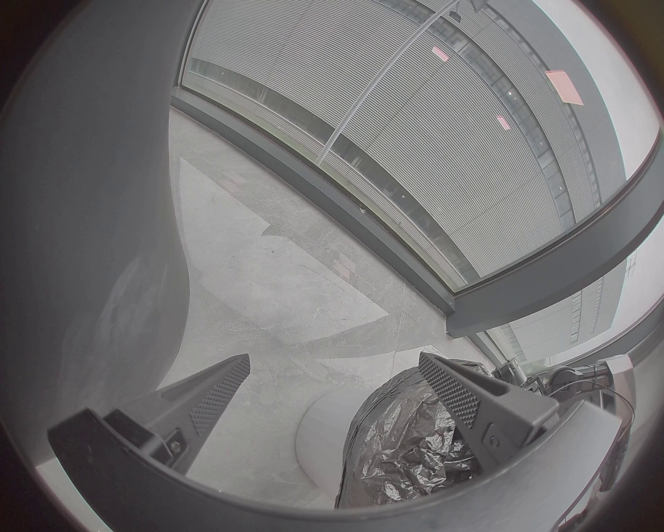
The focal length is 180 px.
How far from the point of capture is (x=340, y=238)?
472 millimetres

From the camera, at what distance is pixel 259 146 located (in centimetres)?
40.0

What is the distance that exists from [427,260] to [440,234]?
0.346 feet

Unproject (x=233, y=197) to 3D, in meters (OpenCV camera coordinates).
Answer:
(-0.216, -0.153, 0.347)

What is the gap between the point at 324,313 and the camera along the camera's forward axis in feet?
1.16

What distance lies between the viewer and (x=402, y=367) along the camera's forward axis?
1.333ft

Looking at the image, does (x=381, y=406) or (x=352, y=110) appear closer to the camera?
(x=381, y=406)

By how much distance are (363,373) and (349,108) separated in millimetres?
619

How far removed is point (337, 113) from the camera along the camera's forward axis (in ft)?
1.20

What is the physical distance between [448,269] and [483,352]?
59.8 cm

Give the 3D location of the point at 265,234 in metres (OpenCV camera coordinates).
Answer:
(-0.139, -0.069, 0.355)

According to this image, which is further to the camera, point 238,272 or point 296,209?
point 296,209

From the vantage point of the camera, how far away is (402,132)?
354mm

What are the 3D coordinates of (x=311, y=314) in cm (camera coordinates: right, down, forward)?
(-4.1, 9.0, 33.8)

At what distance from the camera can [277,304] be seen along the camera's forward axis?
31.0 centimetres

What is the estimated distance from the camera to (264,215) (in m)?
0.37

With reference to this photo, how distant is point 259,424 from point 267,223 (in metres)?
0.38

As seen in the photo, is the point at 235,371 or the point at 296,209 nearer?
the point at 235,371

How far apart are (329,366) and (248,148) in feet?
1.86

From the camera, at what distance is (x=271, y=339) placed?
278mm

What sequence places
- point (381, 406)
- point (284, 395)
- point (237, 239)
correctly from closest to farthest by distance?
1. point (381, 406)
2. point (284, 395)
3. point (237, 239)

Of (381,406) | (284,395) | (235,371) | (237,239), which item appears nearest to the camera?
(235,371)

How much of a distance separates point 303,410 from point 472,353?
840mm
